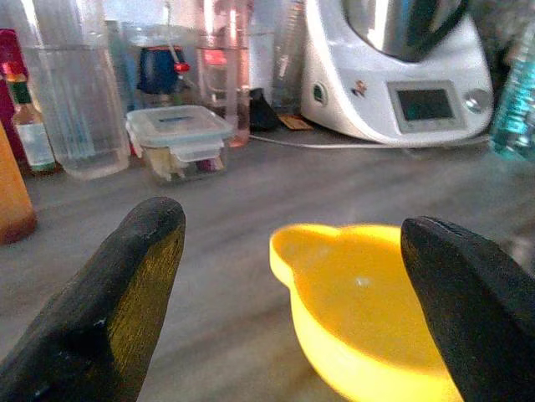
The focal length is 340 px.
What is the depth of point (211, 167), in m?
0.42
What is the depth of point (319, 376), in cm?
18.5
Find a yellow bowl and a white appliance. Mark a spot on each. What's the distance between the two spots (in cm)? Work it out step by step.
Yellow bowl: pixel (359, 363), depth ≈ 14.0 cm
White appliance: pixel (366, 94), depth ≈ 50.1 cm
Difference across the image ≈ 24.5 cm
Depth difference = 50.1 − 14.0 = 36.1 cm
Total distance = √(difference across the image² + depth difference²) = √(24.5² + 36.1²) = 43.6 cm
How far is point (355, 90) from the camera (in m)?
0.50
